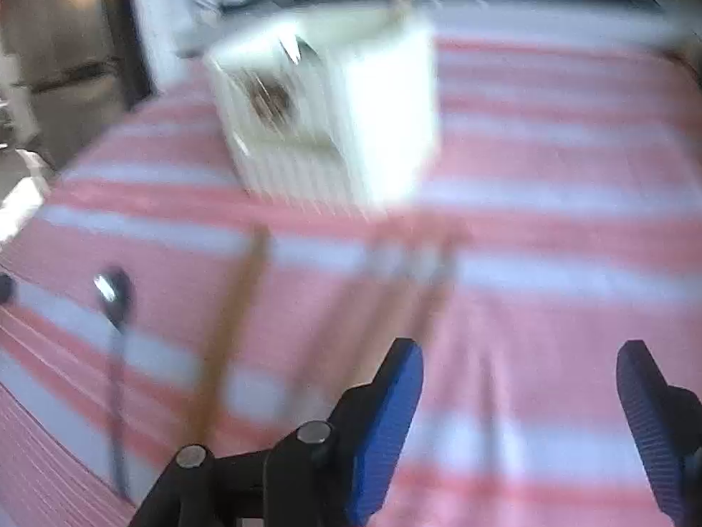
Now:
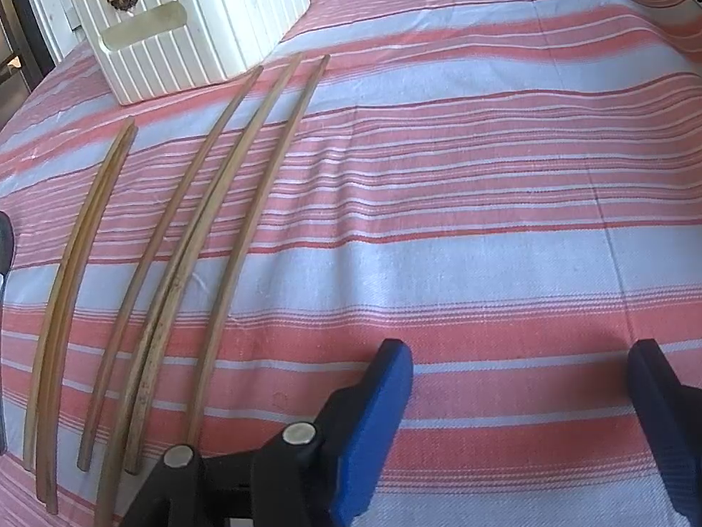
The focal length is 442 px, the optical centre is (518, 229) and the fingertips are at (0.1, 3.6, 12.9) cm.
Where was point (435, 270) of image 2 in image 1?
[556, 454]
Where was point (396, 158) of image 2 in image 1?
[530, 356]
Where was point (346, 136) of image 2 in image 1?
[488, 324]
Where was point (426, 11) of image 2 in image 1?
[547, 184]
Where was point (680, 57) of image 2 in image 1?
out of view
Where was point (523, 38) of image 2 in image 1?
[631, 244]
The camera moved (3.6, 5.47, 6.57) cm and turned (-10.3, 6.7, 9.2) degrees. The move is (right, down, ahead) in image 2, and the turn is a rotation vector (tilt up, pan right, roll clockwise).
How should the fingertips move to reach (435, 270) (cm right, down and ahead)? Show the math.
In image 1: (556, 454)
Lens distortion: too large to triangulate
Depth by eye ≈ 14.1 cm
Right of the camera = (x - centre x) * depth / focal length = (435 - 518) * 14.1 / 442 = -2.6 cm
Down from the camera = (y - centre y) * depth / focal length = (270 - 229) * 14.1 / 442 = 1.3 cm
From the fingertips = (right, down, depth) - fingertips = (-2.6, 1.3, 14.1) - (0.1, 3.6, 12.9) = (-2.7, -2.3, 1.2) cm
Between the fingers? no
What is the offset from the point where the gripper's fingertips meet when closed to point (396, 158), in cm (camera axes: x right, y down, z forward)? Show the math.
In image 1: (530, 356)
Lens distortion: small
Without the rotation = (530, 356) rotated by (10.3, -6.7, -9.2) degrees = (492, 274)
Disparity in y = 274 - 158 = 116 px
Pixels from centre = 274 - 229 = 45 px
Depth = (focal length * move down - pixels from centre * move ahead) / disparity = (442 * 5.47 - 45 * 6.57) / 116 = (2417.74 - 295.65) / 116 = 2122.09 / 116 = 18.3 cm
Right of the camera ≈ -5.2 cm
Down from the camera ≈ -3.0 cm
From the fingertips = (right, down, depth) - fingertips = (-5.2, -3.0, 18.3) - (0.1, 3.6, 12.9) = (-5.3, -6.6, 5.4) cm
Between the fingers? no
